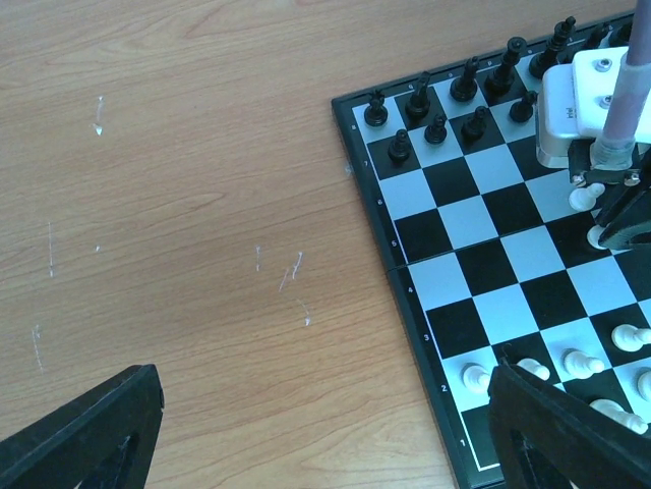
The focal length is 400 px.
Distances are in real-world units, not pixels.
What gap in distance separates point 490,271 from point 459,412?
90 mm

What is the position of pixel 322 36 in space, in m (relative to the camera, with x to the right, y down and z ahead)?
(0.001, -0.184, 0.346)

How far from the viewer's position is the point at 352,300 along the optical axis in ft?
0.915

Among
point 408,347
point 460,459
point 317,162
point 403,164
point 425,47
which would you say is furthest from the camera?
point 425,47

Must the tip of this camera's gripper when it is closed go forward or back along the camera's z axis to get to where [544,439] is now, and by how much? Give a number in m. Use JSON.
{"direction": "back", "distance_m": 0.024}

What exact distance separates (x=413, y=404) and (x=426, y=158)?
0.169m

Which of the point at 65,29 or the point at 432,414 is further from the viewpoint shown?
the point at 65,29

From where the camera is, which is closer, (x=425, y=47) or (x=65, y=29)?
(x=425, y=47)

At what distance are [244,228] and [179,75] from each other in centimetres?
16.0

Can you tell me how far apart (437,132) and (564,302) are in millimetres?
140

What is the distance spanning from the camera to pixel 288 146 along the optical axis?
318 mm

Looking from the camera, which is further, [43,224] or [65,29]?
[65,29]

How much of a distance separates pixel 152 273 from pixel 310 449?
0.556ft

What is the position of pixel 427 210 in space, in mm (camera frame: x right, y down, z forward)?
(73, -25, 275)

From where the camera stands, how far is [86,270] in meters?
0.305

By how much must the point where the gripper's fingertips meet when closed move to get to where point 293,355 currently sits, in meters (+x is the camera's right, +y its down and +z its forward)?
(-0.020, 0.040, 0.177)

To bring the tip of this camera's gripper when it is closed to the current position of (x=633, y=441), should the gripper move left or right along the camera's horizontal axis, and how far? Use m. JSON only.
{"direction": "right", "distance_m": 0.045}

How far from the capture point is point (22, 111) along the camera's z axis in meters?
0.356

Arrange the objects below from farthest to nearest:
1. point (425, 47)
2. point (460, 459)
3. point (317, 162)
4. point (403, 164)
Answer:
point (425, 47) > point (317, 162) > point (403, 164) > point (460, 459)

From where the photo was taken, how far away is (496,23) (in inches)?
13.03

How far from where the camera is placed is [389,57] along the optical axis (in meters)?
0.332

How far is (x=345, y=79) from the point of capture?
1.085ft

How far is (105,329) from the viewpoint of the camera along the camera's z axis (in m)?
0.290

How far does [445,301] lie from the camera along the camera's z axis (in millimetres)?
257

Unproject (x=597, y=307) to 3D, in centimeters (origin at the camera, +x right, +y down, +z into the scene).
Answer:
(17.2, 3.8, 24.5)

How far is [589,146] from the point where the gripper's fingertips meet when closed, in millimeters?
147

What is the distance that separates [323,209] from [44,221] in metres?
0.229
